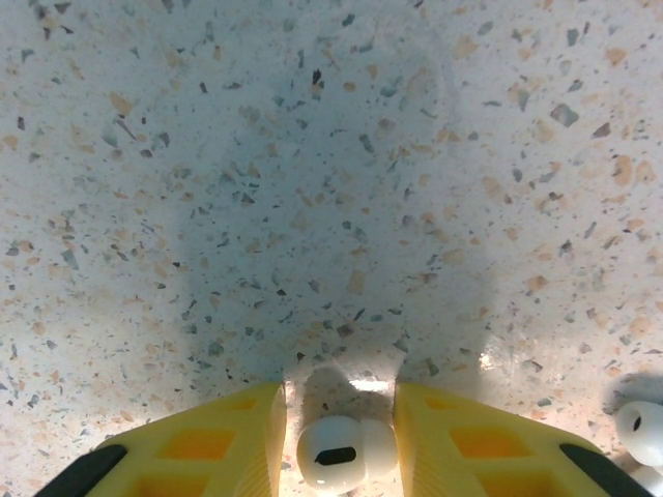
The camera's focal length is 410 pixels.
How far are you from the white earbud at (344, 450)? Measure from the fingertips.
12 mm
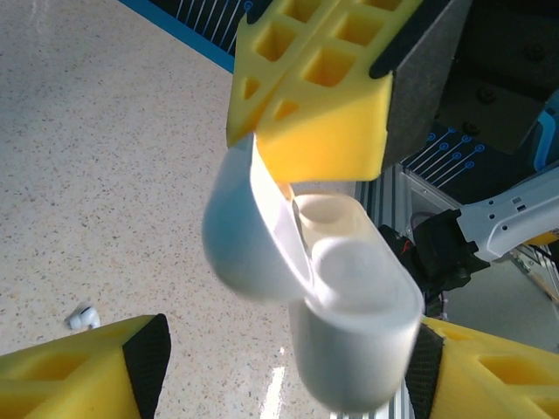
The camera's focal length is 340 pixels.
How far are you from the glossy white rounded charging case at (325, 281)? Measure from the fingertips.
26 mm
